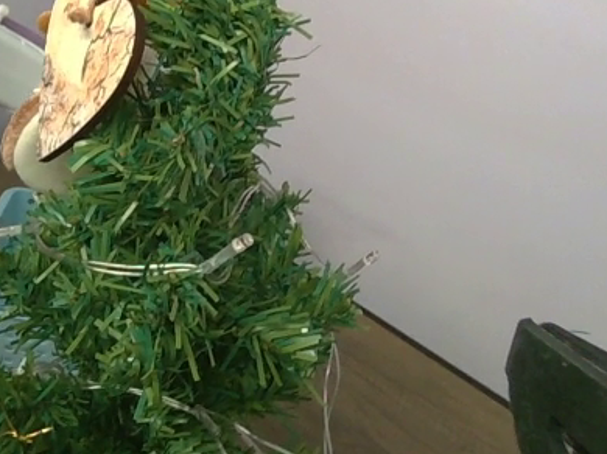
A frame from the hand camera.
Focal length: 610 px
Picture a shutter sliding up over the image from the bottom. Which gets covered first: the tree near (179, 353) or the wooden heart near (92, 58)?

The tree

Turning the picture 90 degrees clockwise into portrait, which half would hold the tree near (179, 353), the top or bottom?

Top

